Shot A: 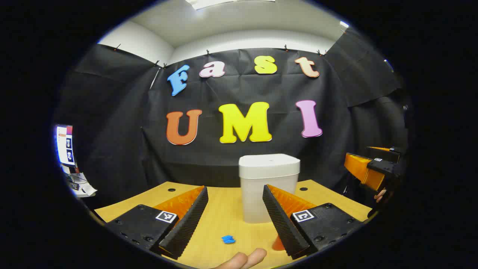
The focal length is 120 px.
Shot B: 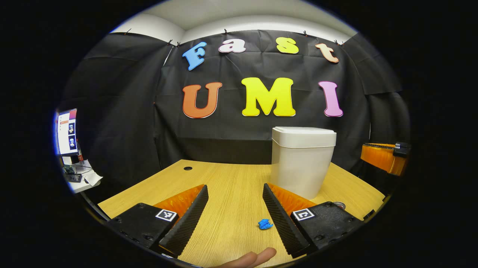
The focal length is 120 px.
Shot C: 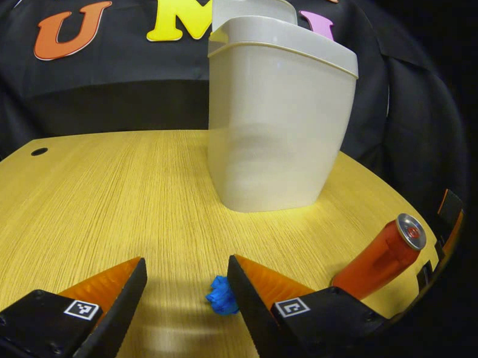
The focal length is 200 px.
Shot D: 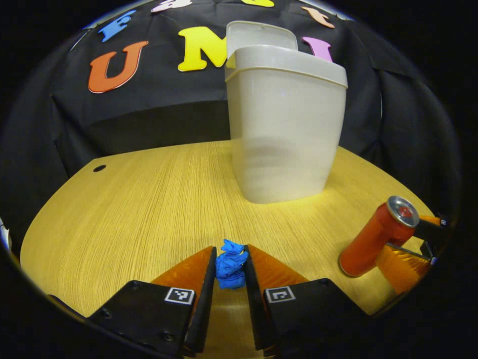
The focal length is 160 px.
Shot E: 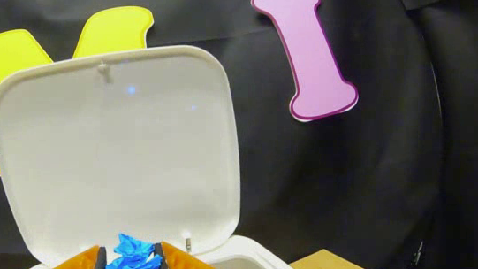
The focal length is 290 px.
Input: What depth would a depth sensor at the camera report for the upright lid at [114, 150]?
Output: approx. 17.9 centimeters
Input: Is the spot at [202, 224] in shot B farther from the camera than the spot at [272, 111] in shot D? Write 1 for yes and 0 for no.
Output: 1
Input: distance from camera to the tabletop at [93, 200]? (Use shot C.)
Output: approx. 20.5 centimeters
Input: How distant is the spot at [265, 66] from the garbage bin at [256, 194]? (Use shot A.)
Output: approx. 96.3 centimeters
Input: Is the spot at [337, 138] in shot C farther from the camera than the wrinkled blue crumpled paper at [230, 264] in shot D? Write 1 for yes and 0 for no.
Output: 1
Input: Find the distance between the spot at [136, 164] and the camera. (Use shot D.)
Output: approx. 41.3 centimeters
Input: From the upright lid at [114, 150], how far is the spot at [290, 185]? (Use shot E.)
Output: approx. 42.0 centimeters
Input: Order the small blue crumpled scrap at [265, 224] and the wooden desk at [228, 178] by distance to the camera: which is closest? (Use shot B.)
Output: the small blue crumpled scrap
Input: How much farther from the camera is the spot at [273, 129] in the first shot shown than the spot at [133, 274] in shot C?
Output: 61.9 centimeters
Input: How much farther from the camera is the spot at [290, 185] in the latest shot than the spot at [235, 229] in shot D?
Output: 33.2 centimeters
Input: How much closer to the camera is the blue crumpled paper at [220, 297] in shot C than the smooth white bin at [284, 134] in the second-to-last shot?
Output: 7.4 centimeters
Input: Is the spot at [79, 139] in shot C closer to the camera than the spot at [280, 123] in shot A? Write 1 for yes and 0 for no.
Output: 1
